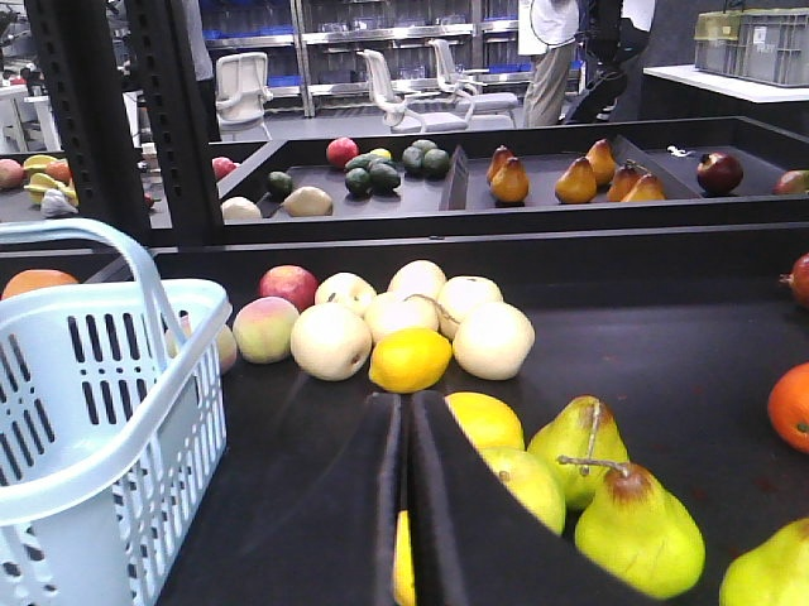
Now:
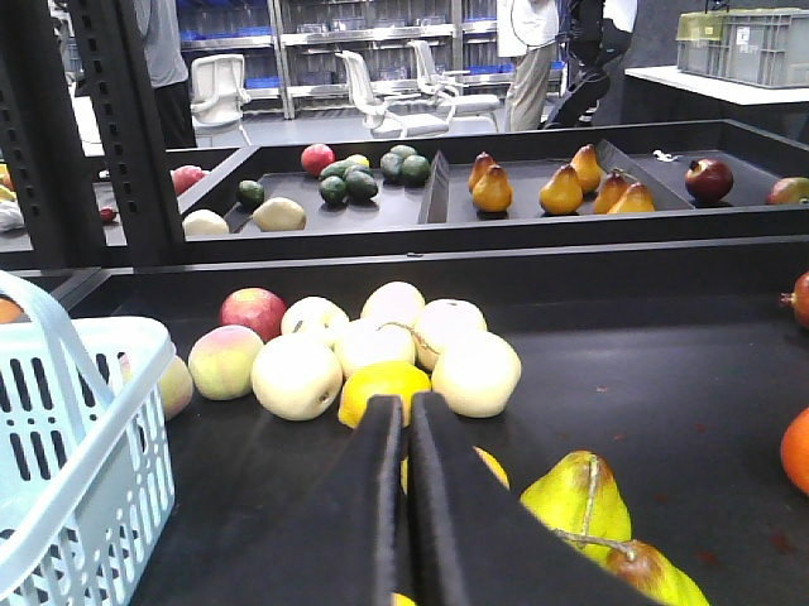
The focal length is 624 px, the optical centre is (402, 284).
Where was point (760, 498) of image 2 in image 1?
[749, 448]
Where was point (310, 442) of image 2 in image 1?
[343, 399]
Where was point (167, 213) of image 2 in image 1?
[208, 198]
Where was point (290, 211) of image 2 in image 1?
[318, 199]
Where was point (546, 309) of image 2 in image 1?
[559, 290]
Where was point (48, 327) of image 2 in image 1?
[143, 274]
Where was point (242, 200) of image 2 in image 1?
[271, 189]
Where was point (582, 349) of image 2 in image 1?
[592, 323]
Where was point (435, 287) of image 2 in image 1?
[456, 265]
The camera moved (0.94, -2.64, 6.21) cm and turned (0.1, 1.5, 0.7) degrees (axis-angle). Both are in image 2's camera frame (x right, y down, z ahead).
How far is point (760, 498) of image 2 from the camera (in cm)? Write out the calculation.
Same point in image 1: (749, 448)
Lens distortion: small
Corrected for the turn = (749, 448) rotated by (-0.1, -1.5, -0.7) degrees = (730, 443)
Disparity in y = 443 − 498 = -55 px
Pixels from centre = 443 − 284 = 159 px
Depth = (focal length × move down − pixels from centre × move ahead) ÷ disparity = (624 × (-2.64) − 159 × 6.21) ÷ (-55) = (-1647.36 − 987.39) ÷ (-55) = -2634.75 ÷ (-55) = 47.9 cm
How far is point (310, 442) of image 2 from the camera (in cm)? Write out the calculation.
Same point in image 1: (343, 399)
Lens distortion: small
Corrected for the turn = (343, 399) rotated by (-0.1, -1.5, -0.7) degrees = (328, 401)
Disparity in y = 401 − 442 = -41 px
Pixels from centre = 401 − 284 = 117 px
Depth = (focal length × move down − pixels from centre × move ahead) ÷ disparity = (624 × (-2.64) − 117 × 6.21) ÷ (-41) = (-1647.36 − 726.57) ÷ (-41) = -2373.93 ÷ (-41) = 57.9 cm
